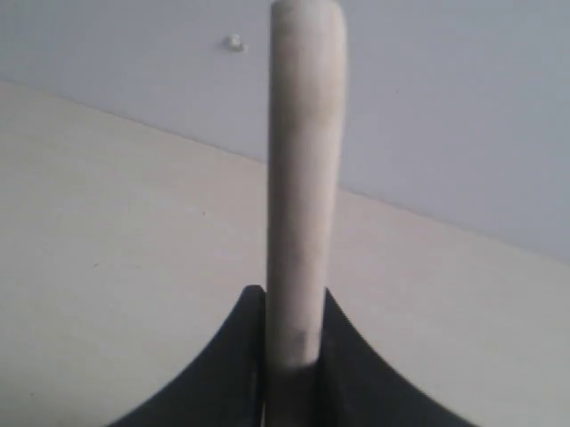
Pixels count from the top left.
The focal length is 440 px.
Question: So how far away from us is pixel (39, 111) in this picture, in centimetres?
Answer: 52.4 cm

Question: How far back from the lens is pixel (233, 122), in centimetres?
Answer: 50.8 cm

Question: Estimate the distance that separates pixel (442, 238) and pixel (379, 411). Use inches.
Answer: 17.3 in

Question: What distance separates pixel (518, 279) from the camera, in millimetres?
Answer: 445 mm

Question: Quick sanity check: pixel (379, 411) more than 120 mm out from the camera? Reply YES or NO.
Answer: NO

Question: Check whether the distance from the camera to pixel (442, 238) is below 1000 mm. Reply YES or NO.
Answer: YES

